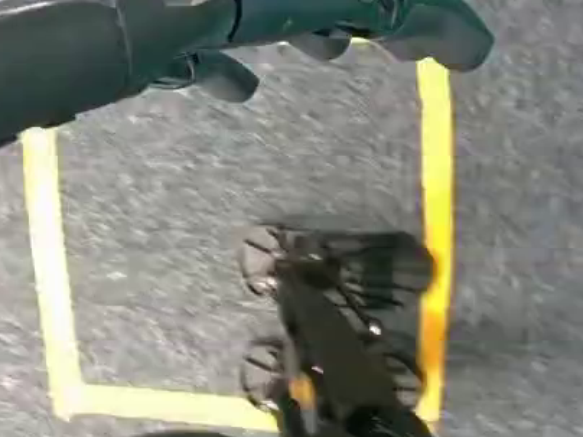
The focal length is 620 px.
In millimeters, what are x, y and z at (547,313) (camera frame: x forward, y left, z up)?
(364, -155, -58)

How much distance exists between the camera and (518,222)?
1.169ft

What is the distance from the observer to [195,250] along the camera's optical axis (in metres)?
0.41

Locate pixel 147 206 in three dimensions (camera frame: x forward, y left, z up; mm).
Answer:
(410, 91, 8)

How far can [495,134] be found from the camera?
1.143 feet

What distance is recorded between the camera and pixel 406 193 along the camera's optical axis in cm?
36.8

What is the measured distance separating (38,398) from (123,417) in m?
0.07

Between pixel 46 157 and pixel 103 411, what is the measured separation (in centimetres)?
18.1

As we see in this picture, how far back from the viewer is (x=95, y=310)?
0.44 meters

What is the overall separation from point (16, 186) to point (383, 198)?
0.24 metres

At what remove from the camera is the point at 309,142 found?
14.78 inches

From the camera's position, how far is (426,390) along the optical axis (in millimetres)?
392

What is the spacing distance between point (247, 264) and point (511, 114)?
0.599ft

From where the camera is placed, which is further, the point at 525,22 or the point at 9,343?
the point at 9,343

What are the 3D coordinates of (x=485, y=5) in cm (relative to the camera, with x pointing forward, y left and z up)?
(33.4, -10.8, 11.9)

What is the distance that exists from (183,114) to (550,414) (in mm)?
295

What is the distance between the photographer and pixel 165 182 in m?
0.40

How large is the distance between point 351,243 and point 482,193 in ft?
0.27

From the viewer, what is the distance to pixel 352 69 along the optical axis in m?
0.36
